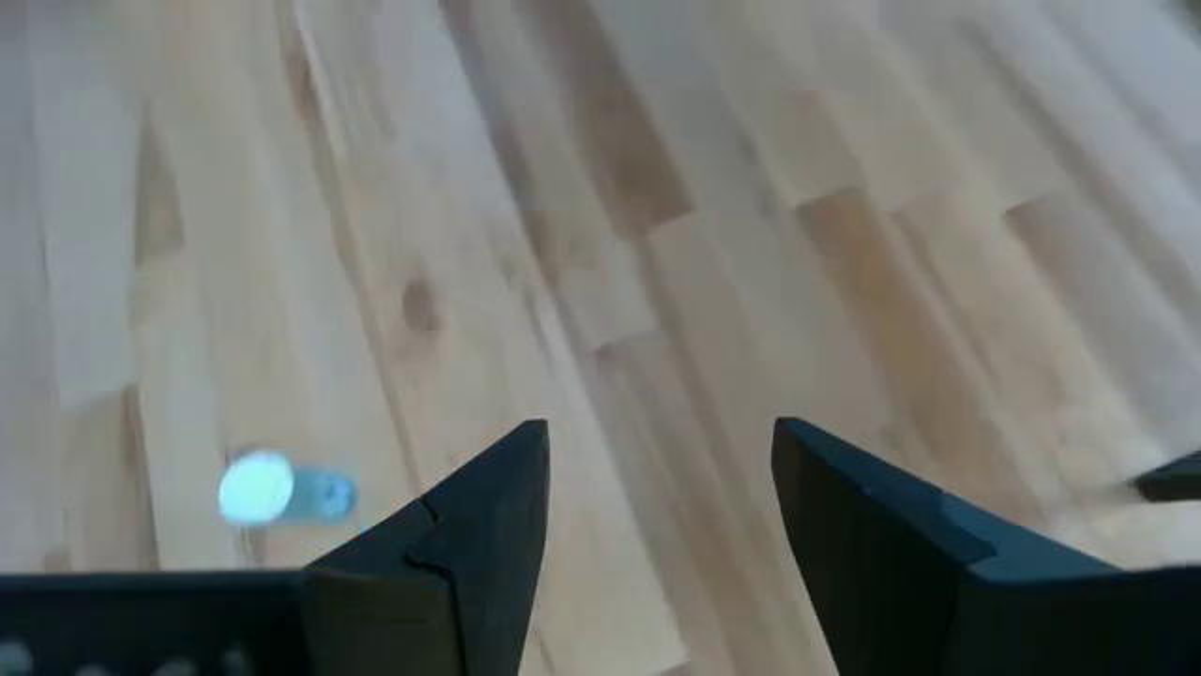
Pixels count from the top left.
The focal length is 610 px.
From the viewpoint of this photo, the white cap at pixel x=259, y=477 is 23.5 centimeters away.
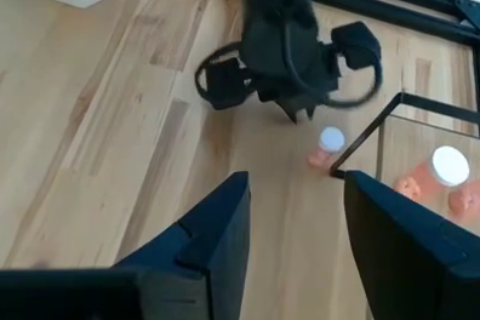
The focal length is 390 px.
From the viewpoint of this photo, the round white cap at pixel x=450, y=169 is 26.1 centimeters away.
